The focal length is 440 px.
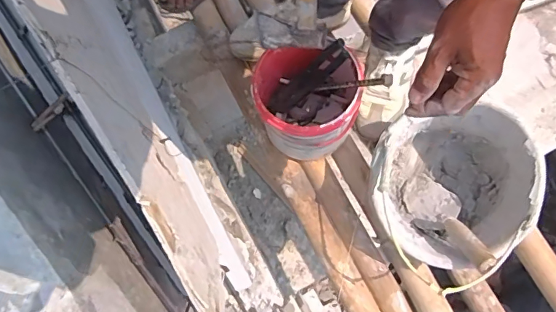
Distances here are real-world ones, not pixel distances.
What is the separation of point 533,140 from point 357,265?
37.3 centimetres

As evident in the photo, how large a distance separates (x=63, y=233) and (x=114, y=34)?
0.703 meters

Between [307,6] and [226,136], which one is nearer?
[307,6]

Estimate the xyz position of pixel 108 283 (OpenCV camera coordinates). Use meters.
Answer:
(-0.175, 0.132, 0.450)

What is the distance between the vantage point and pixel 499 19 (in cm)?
39.7

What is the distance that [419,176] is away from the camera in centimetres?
88.8

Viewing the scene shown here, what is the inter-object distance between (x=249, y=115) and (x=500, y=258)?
0.529 metres

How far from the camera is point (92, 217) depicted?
49.4 cm

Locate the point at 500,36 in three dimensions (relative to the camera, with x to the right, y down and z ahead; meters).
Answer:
(0.207, -0.111, 0.405)

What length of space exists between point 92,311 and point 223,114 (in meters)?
1.185

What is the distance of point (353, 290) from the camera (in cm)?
81.4

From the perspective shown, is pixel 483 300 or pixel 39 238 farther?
pixel 483 300

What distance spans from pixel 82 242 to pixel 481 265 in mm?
558

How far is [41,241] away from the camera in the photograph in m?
0.367

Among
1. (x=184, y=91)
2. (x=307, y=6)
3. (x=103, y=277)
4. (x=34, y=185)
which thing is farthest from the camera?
(x=184, y=91)

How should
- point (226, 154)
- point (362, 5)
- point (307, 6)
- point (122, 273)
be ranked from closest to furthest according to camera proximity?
point (122, 273) < point (307, 6) < point (362, 5) < point (226, 154)

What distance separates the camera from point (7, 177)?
36.7cm

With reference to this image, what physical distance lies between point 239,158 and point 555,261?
969 millimetres

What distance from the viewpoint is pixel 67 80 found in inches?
13.95

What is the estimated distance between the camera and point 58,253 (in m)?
0.384

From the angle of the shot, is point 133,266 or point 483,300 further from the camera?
point 483,300

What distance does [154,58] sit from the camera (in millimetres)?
1023

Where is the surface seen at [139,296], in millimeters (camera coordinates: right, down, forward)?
(-162, 165, 508)
